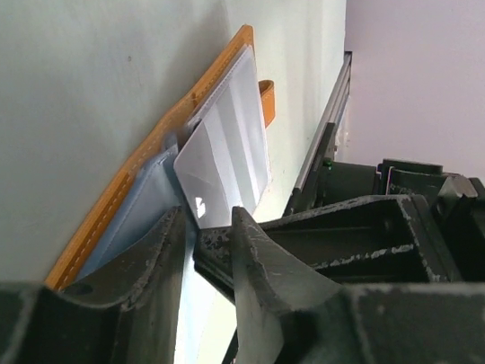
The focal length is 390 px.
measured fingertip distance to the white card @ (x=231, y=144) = 4.4 centimetres.
